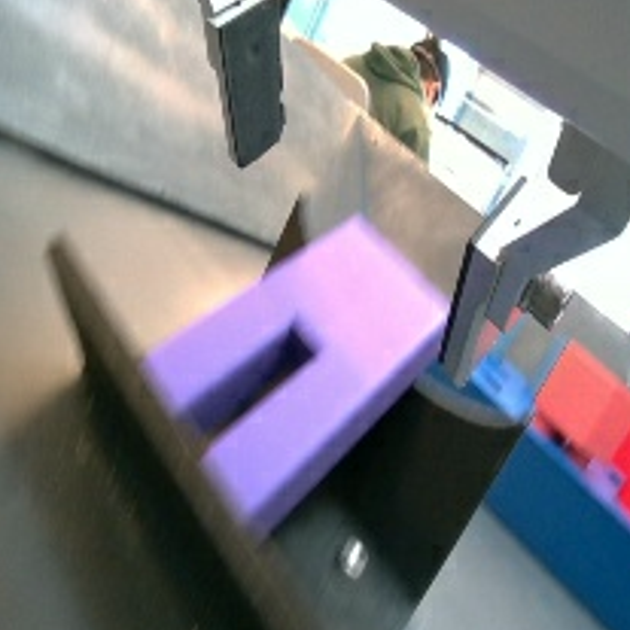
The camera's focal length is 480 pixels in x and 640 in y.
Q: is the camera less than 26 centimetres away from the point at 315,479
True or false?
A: True
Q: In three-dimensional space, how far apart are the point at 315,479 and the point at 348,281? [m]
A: Looks like 0.058 metres.
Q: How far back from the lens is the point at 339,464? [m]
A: About 0.196 metres.
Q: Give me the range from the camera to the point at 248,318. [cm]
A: 16.1 centimetres, roughly.
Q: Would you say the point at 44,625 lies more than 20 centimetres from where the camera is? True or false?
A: False
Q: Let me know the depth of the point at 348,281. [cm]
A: The point at 348,281 sits about 17.8 centimetres away.
